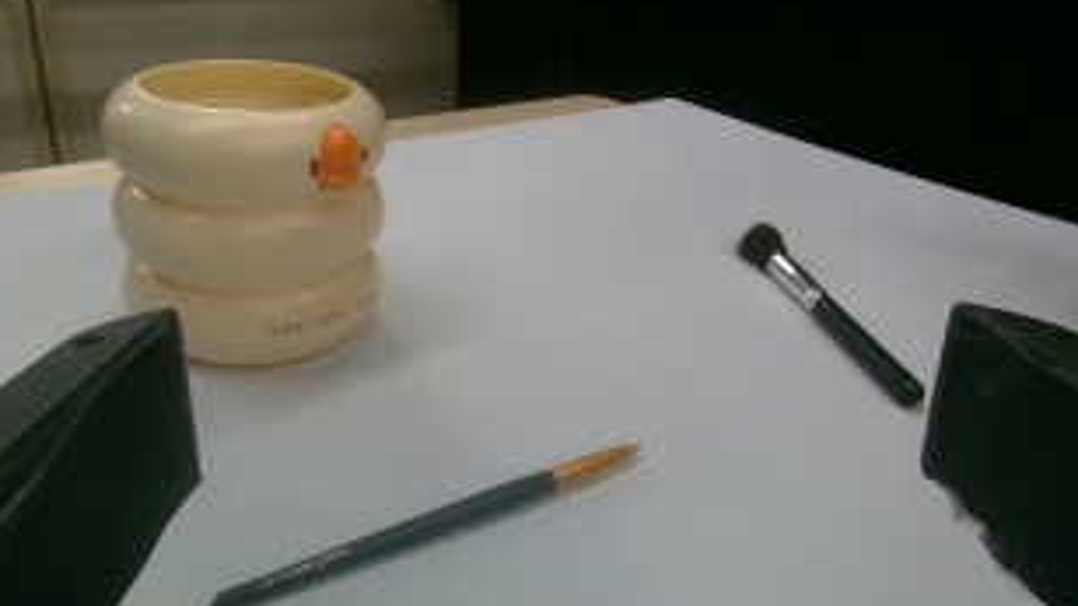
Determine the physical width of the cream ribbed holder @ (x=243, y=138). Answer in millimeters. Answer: Roughly 97 mm.
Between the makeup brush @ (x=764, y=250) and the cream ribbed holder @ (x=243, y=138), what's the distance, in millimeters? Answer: Roughly 288 mm.
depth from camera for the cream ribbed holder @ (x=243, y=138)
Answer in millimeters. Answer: Roughly 249 mm.
